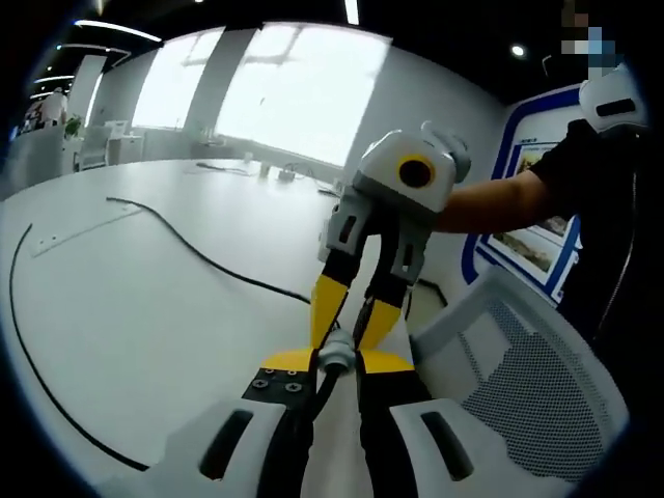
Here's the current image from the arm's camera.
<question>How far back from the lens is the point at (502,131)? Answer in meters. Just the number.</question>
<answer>1.690</answer>
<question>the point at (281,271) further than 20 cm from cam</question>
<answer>Yes.</answer>
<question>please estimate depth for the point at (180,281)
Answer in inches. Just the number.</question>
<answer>9.0</answer>
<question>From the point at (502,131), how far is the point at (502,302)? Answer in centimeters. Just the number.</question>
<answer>267.5</answer>
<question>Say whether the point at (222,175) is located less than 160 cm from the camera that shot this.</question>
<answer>Yes.</answer>
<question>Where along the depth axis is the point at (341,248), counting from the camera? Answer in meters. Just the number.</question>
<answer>0.154</answer>
